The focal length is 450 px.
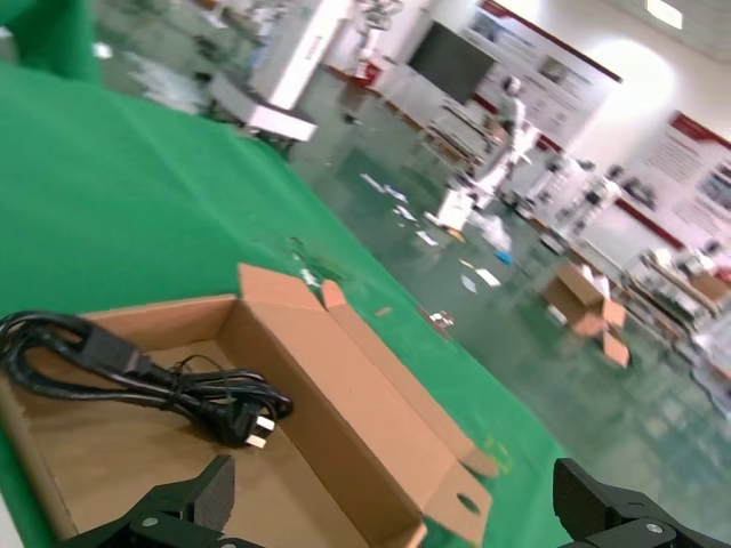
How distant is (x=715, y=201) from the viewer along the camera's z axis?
4897 millimetres

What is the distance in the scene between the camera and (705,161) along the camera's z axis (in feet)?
16.158

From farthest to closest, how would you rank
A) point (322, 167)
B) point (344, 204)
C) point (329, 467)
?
point (322, 167), point (344, 204), point (329, 467)

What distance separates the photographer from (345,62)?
236.15 inches

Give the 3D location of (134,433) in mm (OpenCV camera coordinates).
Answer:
(-158, 106, 300)

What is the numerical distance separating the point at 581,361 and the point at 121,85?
372.2cm

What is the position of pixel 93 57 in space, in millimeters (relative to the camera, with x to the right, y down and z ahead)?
(-703, -562, 1131)

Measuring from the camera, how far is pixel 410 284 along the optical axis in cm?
282.2

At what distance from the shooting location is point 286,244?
2.069 ft

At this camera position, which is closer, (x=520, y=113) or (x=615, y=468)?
(x=615, y=468)

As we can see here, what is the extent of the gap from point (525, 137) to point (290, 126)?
3.326m

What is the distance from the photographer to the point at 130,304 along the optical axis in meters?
0.385

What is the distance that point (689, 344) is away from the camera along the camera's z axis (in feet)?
15.832

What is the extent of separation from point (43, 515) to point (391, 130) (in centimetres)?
594.5

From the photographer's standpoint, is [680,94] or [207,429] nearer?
[207,429]

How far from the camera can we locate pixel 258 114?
271.4 centimetres

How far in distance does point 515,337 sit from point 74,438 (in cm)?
315.2

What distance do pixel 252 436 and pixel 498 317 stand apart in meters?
3.129

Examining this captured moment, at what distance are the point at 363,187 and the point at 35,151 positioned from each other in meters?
3.450

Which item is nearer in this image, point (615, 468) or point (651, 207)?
point (615, 468)

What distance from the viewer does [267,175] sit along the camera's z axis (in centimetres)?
78.2

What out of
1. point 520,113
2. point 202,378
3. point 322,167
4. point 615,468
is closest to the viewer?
point 202,378

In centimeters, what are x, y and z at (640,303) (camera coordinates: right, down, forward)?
(312.2, 29.9, 509.0)
